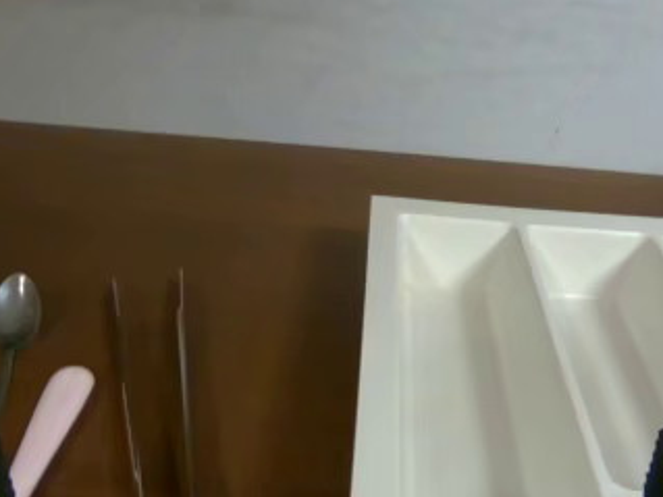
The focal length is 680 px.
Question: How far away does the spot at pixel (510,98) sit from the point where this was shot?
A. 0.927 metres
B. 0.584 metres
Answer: B

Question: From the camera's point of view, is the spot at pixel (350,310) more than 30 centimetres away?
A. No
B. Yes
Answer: B

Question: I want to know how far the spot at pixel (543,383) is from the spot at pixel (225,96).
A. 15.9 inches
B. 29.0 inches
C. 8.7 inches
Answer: A

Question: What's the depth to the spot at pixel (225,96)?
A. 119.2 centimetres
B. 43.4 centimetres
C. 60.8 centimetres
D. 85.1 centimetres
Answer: C

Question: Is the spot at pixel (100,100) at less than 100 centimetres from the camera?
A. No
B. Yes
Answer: B

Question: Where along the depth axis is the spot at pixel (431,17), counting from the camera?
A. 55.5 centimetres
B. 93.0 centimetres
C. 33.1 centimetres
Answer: A

